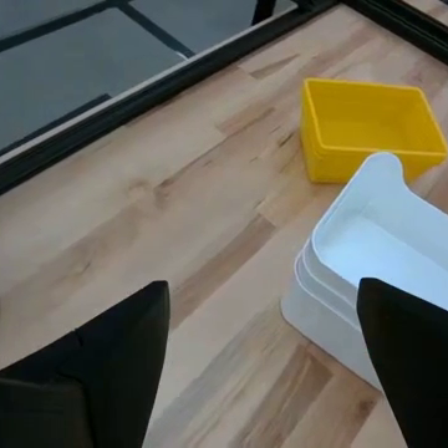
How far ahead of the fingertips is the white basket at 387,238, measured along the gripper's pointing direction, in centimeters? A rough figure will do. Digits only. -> 30
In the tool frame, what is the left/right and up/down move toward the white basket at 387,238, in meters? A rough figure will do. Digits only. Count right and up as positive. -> (0.16, -0.10)
